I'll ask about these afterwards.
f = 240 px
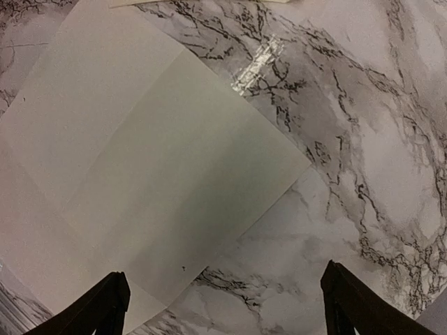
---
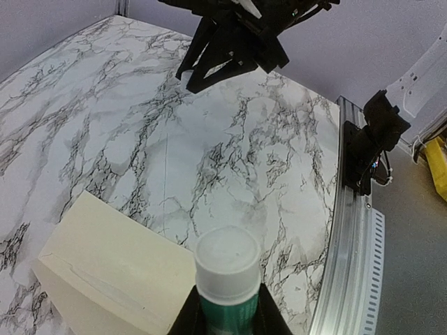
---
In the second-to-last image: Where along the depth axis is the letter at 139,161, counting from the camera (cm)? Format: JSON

{"answer_cm": 13.5}

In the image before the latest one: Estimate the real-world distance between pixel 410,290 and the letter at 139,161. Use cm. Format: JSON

{"answer_cm": 23.0}

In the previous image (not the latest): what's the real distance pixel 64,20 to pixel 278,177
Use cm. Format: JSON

{"answer_cm": 17.8}

